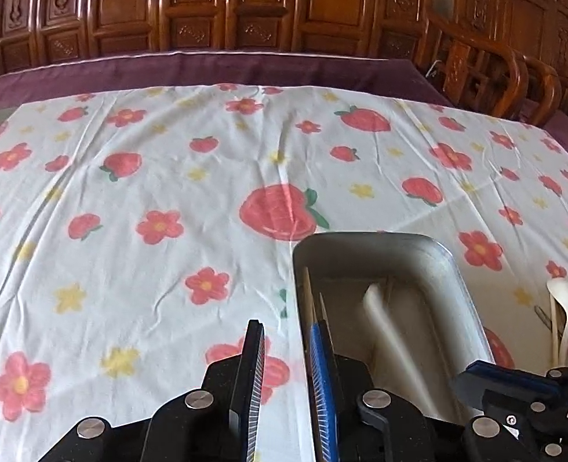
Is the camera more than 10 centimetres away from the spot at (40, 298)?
yes
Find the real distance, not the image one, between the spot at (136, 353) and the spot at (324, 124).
roughly 37.7 centimetres
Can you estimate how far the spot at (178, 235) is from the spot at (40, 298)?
roughly 13.7 centimetres
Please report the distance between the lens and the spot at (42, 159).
roughly 37.7 centimetres
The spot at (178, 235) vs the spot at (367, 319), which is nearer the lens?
the spot at (367, 319)
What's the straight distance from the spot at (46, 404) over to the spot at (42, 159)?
roughly 32.2 centimetres
